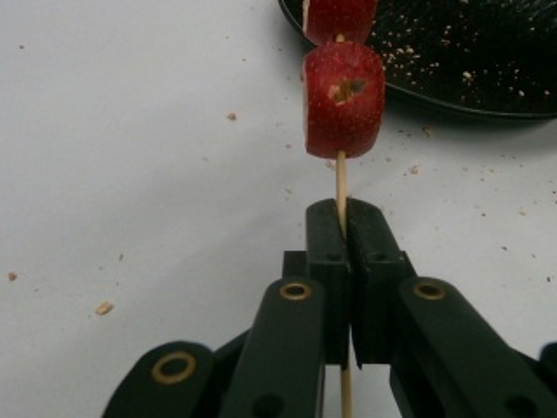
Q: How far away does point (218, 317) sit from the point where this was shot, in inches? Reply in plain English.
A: About 5.1 inches from the camera.
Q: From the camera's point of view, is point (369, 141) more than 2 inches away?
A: Yes
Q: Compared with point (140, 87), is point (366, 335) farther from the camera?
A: No
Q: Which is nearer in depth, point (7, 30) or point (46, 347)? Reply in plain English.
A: Point (46, 347) is the nearer one.
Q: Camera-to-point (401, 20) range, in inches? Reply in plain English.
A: Roughly 9.1 inches.
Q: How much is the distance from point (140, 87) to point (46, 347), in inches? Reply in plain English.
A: I'd say 5.0 inches.
